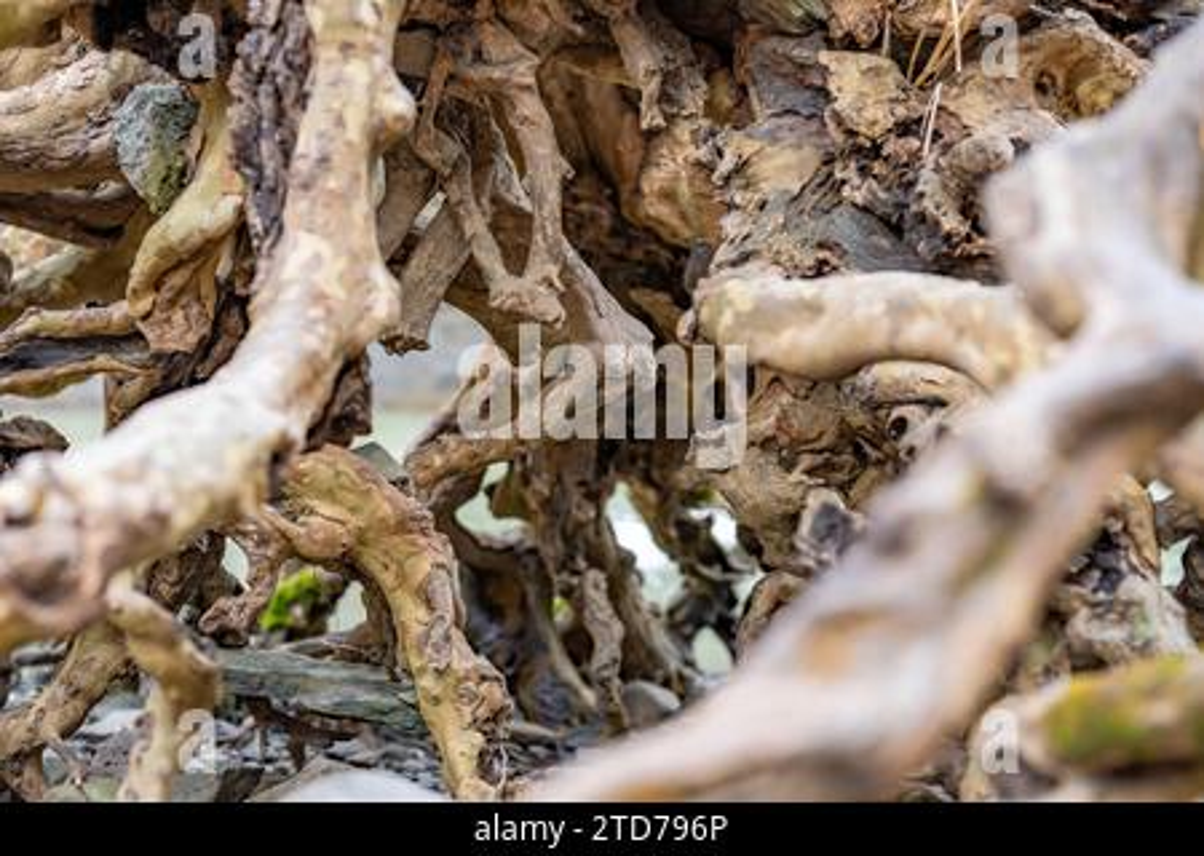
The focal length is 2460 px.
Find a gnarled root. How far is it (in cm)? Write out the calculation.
Position in the image: (413, 603)
Edge pixels: (322, 450), (504, 779)
Size in the image = √((504 - 322)² + (779 - 450)²) = 376 px
True size ≈ 40.2 cm
Depth = focal length · true size / size in the image = 2460 · 40.2 / 376 = 263.0 cm
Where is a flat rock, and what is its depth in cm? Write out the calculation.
Position in the image: (322, 688)
Edge pixels: (218, 659), (421, 715)
Size in the image = √((421 - 218)² + (715 - 659)²) = 211 px
True size ≈ 25.5 cm
Depth = focal length · true size / size in the image = 2460 · 25.5 / 211 = 297.3 cm
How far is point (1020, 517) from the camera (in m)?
1.69
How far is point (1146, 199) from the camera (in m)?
1.82
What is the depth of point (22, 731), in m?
2.64
